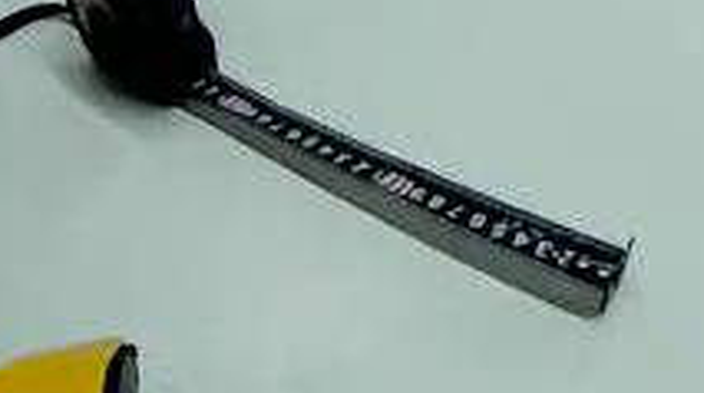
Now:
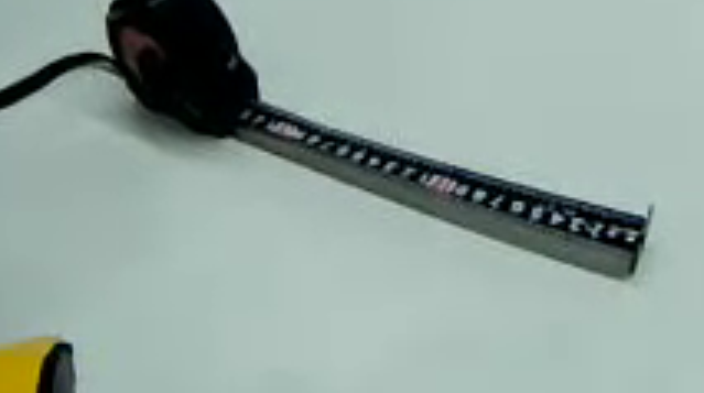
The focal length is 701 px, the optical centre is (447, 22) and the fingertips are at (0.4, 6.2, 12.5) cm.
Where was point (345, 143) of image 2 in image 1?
[297, 126]
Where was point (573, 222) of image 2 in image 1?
[539, 246]
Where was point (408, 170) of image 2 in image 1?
[361, 164]
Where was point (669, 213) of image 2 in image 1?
[647, 248]
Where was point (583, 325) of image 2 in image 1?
[544, 362]
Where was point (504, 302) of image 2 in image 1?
[458, 326]
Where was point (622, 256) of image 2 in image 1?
[593, 292]
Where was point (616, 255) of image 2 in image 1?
[586, 291]
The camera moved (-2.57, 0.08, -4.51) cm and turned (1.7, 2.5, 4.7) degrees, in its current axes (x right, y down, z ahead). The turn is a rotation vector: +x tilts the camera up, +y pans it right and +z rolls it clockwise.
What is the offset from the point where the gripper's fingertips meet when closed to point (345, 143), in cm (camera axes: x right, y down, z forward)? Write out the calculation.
Match in image 1: (297, 126)
Lens distortion: small
With the camera's turn undone = (297, 126) rotated by (-1.7, -2.5, -4.7) degrees = (274, 162)
Disparity in x = 274 - 345 = -71 px
Pixels from centre = 274 - 447 = -173 px
Depth = (focal length * move right - pixels from centre * move ahead) / disparity = (701 * (-2.57) - (-173) * (-4.51)) / (-71) = (-1801.57 - 780.23) / (-71) = -2581.8 / (-71) = 36.4 cm
Right of the camera: about -5.4 cm
Down from the camera: about 6.4 cm
From the fingertips = (right, down, depth) - fingertips = (-5.4, 6.4, 36.4) - (0.4, 6.2, 12.5) = (-5.8, 0.2, 23.9) cm
Between the fingers? no
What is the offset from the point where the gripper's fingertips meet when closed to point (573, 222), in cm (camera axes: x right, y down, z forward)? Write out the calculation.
Match in image 1: (539, 246)
Lens distortion: small
With the camera's turn undone = (539, 246) rotated by (-1.7, -2.5, -4.7) degrees = (528, 261)
Disparity in x = 528 - 573 = -45 px
Pixels from centre = 528 - 447 = 81 px
Depth = (focal length * move right - pixels from centre * move ahead) / disparity = (701 * (-2.57) - 81 * (-4.51)) / (-45) = (-1801.57 - (-365.31)) / (-45) = -1436.26 / (-45) = 31.9 cm
Right of the camera: about 6.0 cm
Down from the camera: about 9.5 cm
From the fingertips = (right, down, depth) - fingertips = (6.0, 9.5, 31.9) - (0.4, 6.2, 12.5) = (5.6, 3.3, 19.4) cm
Between the fingers? no
